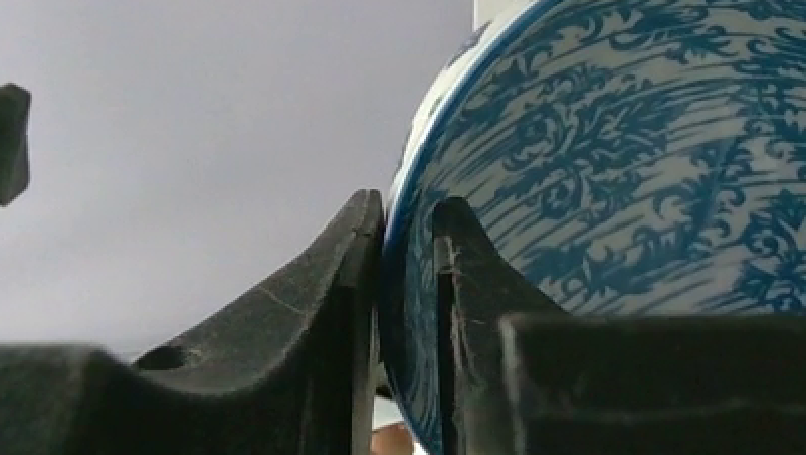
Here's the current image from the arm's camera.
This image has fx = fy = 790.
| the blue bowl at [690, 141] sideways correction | Right by 2.4 inches |
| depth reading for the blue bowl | 7.3 inches |
